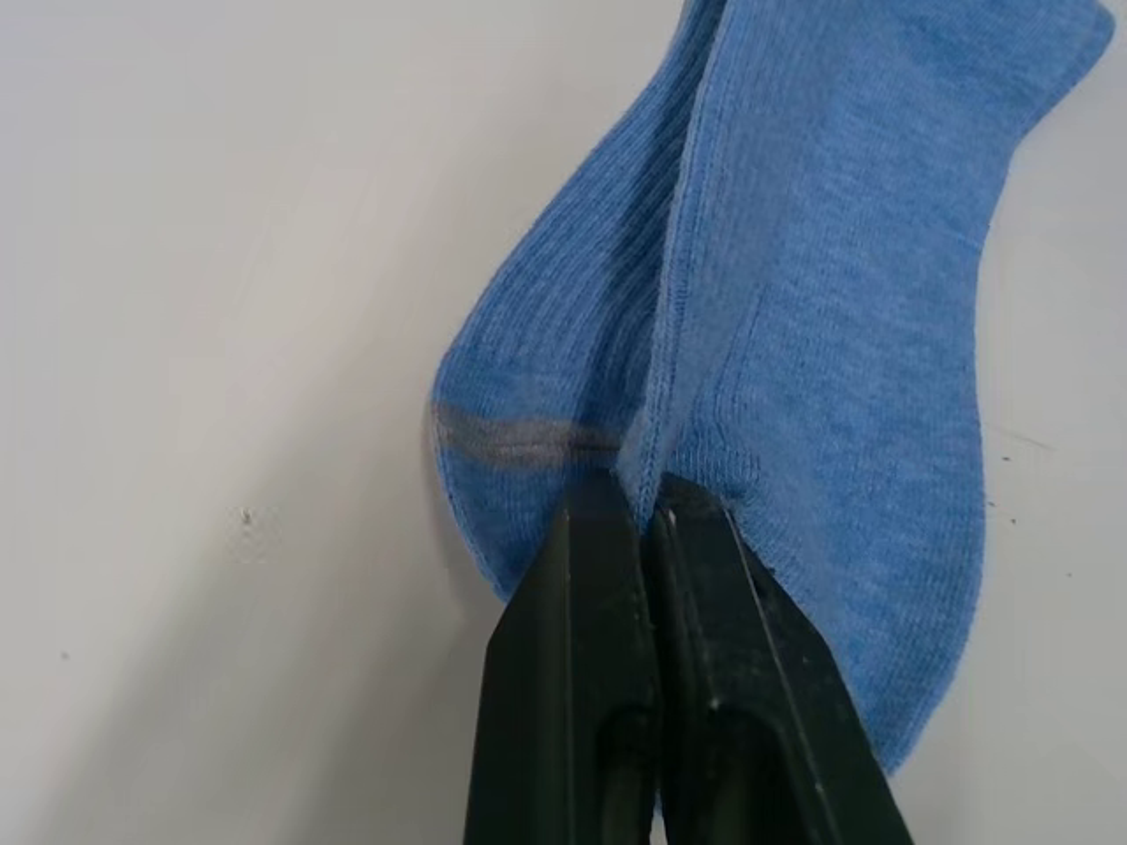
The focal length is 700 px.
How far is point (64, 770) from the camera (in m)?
0.10
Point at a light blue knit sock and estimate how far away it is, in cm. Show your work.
Location: (772, 347)
Edge pixels: (506, 267), (972, 378)
Span in the image = √((972 - 506)² + (378 - 267)²) = 479 px
Physical span ≈ 8.5 cm
Distance = focal length × physical span / span in the image = 700 × 8.5 / 479 = 12.4 cm
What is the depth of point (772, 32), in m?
0.12
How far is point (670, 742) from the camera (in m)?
0.06
